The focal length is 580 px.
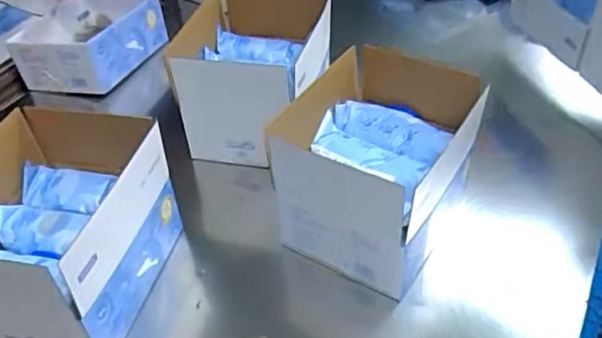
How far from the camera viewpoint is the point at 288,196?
75.0cm

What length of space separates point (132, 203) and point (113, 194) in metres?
0.04

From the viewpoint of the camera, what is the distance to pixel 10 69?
1173 millimetres

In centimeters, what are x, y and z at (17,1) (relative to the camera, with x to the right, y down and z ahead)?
(-67.5, -39.8, 137.1)

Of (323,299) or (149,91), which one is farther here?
(149,91)

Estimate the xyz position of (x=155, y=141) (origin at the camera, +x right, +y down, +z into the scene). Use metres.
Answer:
(-0.188, -0.035, 0.744)

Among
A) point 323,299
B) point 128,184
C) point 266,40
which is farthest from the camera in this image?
point 266,40

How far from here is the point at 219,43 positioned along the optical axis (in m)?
1.04

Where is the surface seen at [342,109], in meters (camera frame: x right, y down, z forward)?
(0.063, -0.090, 0.872)

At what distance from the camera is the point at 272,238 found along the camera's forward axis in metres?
1.01

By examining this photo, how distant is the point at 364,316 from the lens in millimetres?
829

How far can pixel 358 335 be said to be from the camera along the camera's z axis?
0.89 m

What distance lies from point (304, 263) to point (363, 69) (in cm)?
30.2

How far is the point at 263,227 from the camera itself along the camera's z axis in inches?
39.43

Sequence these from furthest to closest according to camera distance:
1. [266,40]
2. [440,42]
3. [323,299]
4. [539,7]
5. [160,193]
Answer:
[440,42], [539,7], [266,40], [323,299], [160,193]

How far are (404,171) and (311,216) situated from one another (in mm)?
143

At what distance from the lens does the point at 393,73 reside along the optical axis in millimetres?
864

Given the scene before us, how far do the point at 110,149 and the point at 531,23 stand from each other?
35.65 inches

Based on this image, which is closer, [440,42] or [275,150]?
[275,150]

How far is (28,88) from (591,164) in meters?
1.15

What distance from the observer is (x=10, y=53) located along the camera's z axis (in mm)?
1130

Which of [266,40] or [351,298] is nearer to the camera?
[351,298]

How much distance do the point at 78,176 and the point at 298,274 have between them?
352mm
